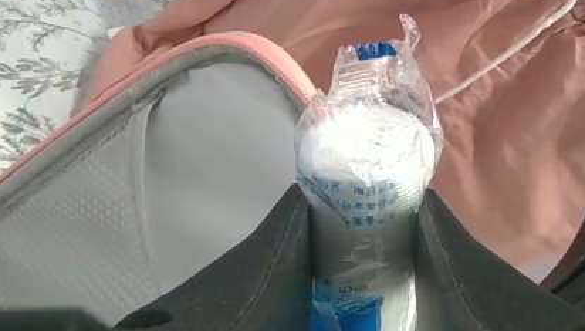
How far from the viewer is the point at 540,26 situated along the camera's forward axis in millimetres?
445

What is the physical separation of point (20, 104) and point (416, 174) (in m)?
0.446

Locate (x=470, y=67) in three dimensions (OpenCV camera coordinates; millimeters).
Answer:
(150, -82, 494)

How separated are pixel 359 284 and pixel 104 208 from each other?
15.6 cm

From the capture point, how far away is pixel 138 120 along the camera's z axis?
0.244m

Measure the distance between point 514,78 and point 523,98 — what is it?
2.1cm

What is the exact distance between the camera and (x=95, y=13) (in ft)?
1.971

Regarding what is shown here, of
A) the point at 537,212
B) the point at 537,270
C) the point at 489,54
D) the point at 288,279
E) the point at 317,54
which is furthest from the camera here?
the point at 537,270

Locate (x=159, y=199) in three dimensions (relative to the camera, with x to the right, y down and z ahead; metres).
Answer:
(-0.050, 0.013, 0.244)

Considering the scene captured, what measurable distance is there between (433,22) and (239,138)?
12.11 inches

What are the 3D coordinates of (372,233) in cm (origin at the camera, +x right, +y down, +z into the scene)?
(1.7, 1.4, 12.5)

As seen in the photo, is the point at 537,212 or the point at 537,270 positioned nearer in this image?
the point at 537,212

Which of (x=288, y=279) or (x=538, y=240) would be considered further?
(x=538, y=240)

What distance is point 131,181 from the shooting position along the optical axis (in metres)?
0.250

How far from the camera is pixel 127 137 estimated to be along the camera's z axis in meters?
0.248

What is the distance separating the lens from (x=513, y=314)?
0.072 m

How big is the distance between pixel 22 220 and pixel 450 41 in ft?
1.091

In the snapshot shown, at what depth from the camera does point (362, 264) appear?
0.130m

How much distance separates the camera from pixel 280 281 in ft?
0.300

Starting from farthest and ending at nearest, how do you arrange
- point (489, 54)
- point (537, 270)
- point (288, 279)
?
point (537, 270), point (489, 54), point (288, 279)

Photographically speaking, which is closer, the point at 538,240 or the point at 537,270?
the point at 538,240

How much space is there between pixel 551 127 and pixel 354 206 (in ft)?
1.488

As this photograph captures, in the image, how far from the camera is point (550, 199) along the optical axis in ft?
1.842
